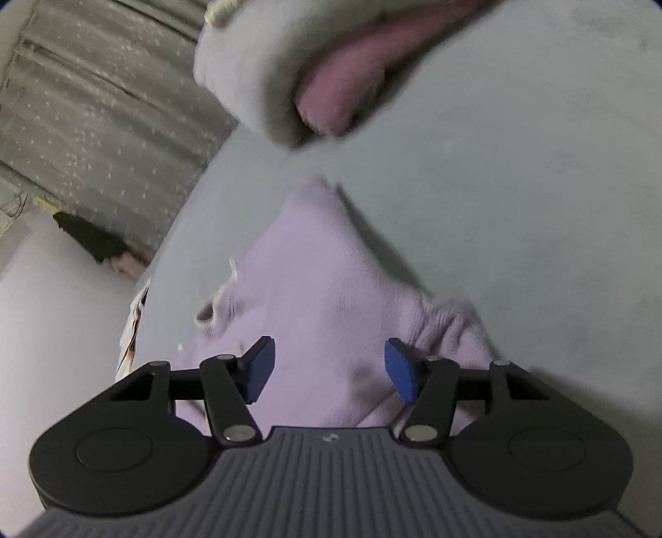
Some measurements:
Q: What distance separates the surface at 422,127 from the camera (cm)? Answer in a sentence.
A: Seen from the camera, the surface at 422,127 lies at a depth of 23.3 cm.
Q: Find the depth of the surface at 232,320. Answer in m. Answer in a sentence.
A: In camera coordinates, the surface at 232,320 has a depth of 0.326 m.
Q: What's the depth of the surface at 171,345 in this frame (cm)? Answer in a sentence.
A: The distance between the lens and the surface at 171,345 is 54.0 cm.
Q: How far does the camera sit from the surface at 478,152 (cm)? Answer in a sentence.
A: The surface at 478,152 is at a depth of 17.8 cm.
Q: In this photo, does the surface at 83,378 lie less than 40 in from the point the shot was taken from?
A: No
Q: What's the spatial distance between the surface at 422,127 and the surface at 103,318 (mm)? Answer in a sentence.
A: distance from the surface at 422,127 to the surface at 103,318 is roughly 2573 mm
